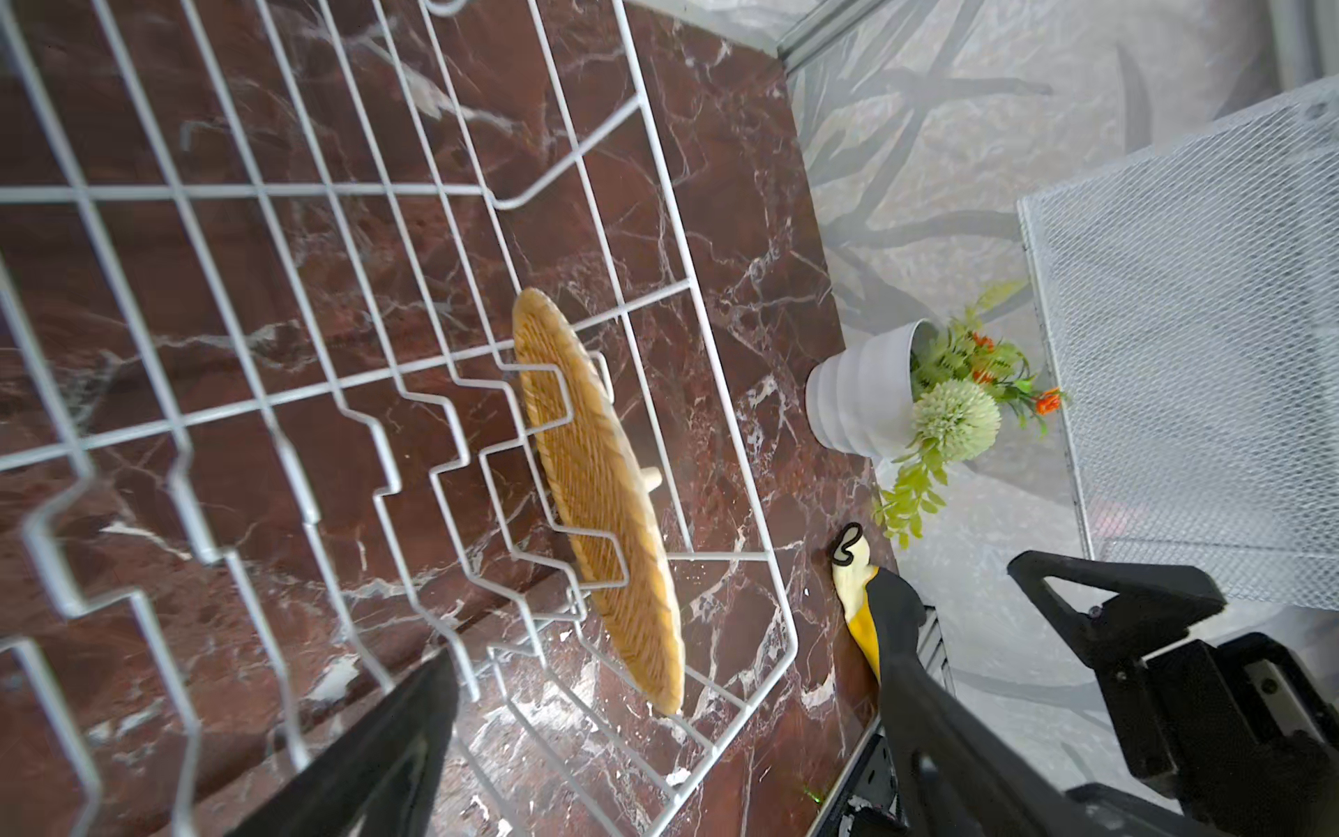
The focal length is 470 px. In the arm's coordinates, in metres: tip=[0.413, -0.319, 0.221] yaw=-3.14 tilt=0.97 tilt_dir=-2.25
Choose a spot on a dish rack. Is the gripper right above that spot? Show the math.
Dish rack: at (485, 667)
Where the gripper would land: (401, 591)
Error right in the picture: about 0.047 m
Error up in the picture: about -0.041 m
Picture right, in the arm's axes = (cos(yaw), sin(yaw)) = (cos(-3.14), sin(-3.14)) = (-1.000, -0.002)
Picture up, in the arm's axes = (-sin(yaw), cos(yaw)) = (0.002, -1.000)
Move = error right * picture right + error up * picture up = 0.047 * (-1.000, -0.002) + (-0.041) * (0.002, -1.000) = (-0.047, 0.041) m
New position = tip + move = (0.413, -0.319) + (-0.047, 0.041) = (0.366, -0.278) m
Distance to move = sqrt((-0.047)^2 + 0.041^2) = 0.062 m
Lined up (within 0.02 m)? 0.062 >= 0.02, so no
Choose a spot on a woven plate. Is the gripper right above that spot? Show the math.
Woven plate: at (541, 329)
Where the gripper would land: (401, 591)
Error right in the picture: about 0.008 m
Error up in the picture: about 0.098 m
Picture right, in the arm's axes = (cos(yaw), sin(yaw)) = (cos(-3.14), sin(-3.14)) = (-1.000, -0.002)
Picture up, in the arm's axes = (-sin(yaw), cos(yaw)) = (0.002, -1.000)
Move = error right * picture right + error up * picture up = 0.008 * (-1.000, -0.002) + 0.098 * (0.002, -1.000) = (-0.008, -0.098) m
New position = tip + move = (0.413, -0.319) + (-0.008, -0.098) = (0.405, -0.417) m
Distance to move = sqrt((-0.008)^2 + (-0.098)^2) = 0.098 m
Lined up (within 0.02 m)? 0.098 >= 0.02, so no
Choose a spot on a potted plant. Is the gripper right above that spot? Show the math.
Potted plant: at (909, 396)
Where the gripper would land: (401, 591)
Error right in the picture: about 0.351 m
Error up in the picture: about 0.134 m
Picture right, in the arm's axes = (cos(yaw), sin(yaw)) = (cos(-3.14), sin(-3.14)) = (-1.000, -0.002)
Picture up, in the arm's axes = (-sin(yaw), cos(yaw)) = (0.002, -1.000)
Move = error right * picture right + error up * picture up = 0.351 * (-1.000, -0.002) + 0.134 * (0.002, -1.000) = (-0.351, -0.135) m
New position = tip + move = (0.413, -0.319) + (-0.351, -0.135) = (0.062, -0.454) m
Distance to move = sqrt((-0.351)^2 + (-0.135)^2) = 0.376 m
Lined up (within 0.02 m)? 0.376 >= 0.02, so no
